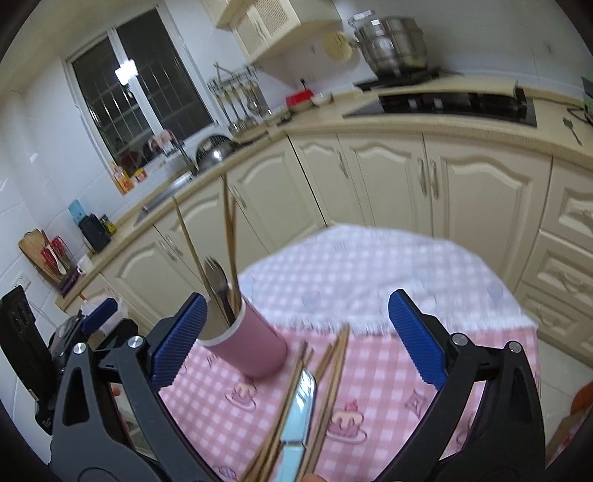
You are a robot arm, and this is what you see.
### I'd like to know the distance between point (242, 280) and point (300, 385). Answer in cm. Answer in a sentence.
Measured in 3D, the distance from point (242, 280) to point (300, 385) is 25.8 centimetres.

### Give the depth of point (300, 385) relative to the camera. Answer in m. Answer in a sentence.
Point (300, 385) appears at a camera distance of 0.228 metres.

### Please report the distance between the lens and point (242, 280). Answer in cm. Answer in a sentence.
Looking through the camera, point (242, 280) is about 44.3 centimetres away.

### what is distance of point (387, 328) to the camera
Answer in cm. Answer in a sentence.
The range from the camera to point (387, 328) is 25.1 centimetres.

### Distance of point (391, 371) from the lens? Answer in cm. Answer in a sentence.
The camera sees point (391, 371) at a depth of 20.7 centimetres.

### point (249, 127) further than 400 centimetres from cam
no

